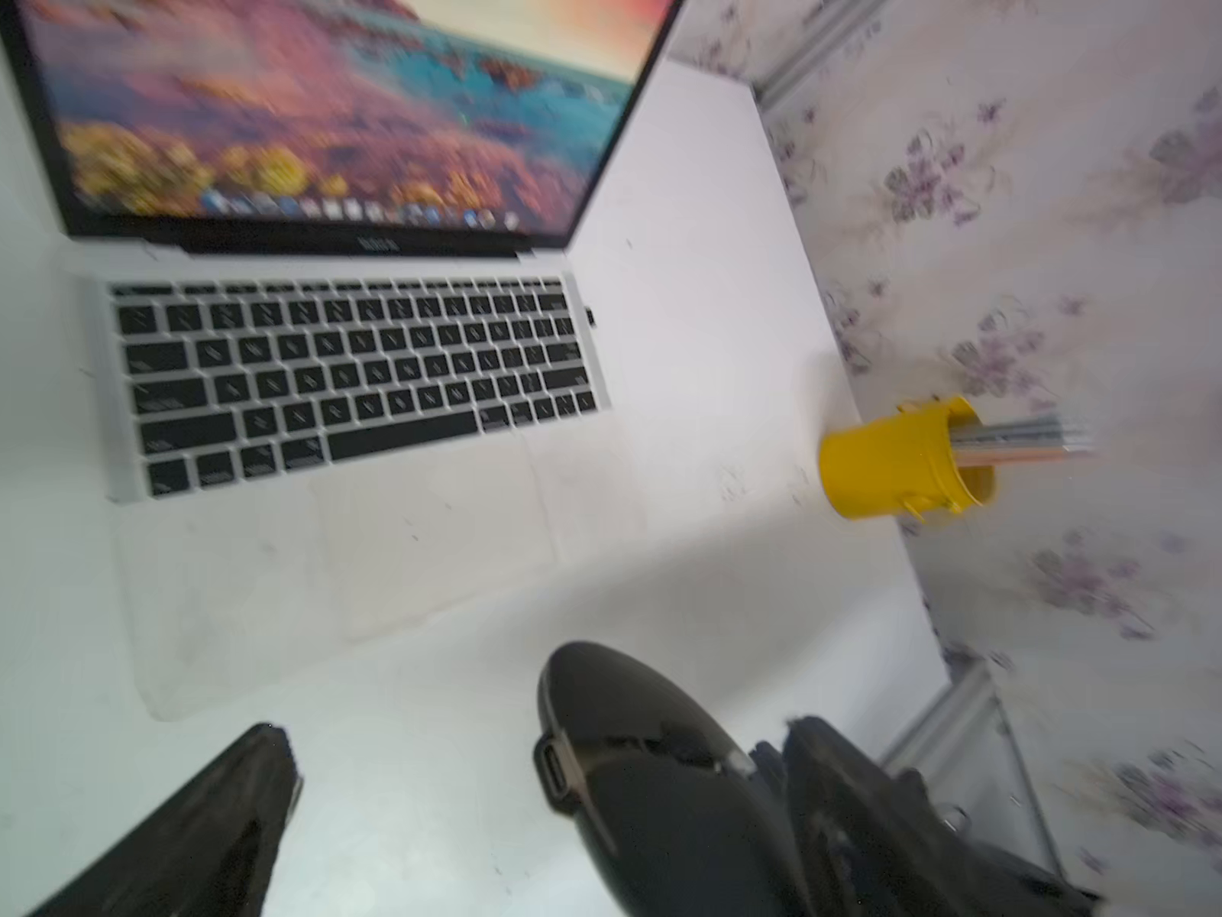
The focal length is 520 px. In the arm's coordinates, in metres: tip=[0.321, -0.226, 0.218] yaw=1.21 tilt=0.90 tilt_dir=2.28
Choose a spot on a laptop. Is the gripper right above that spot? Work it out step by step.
Laptop: at (322, 173)
Going straight down, the gripper lands at: (333, 664)
Error right in the image ≈ -0.039 m
Error up in the image ≈ 0.229 m
Image right, in the arm's axes = (cos(yaw), sin(yaw)) = (cos(1.21), sin(1.21)) = (0.353, 0.936)
Image up, in the arm's axes = (-sin(yaw), cos(yaw)) = (-0.936, 0.353)
Move = error right * image right + error up * image up = -0.039 * (0.353, 0.936) + 0.229 * (-0.936, 0.353) = (-0.228, 0.044) m
Target = tip + move = (0.321, -0.226) + (-0.228, 0.044) = (0.093, -0.182) m
Distance to move = sqrt((-0.228)^2 + 0.044^2) = 0.232 m
Lined up (within 0.02 m)? 0.232 >= 0.02, so no
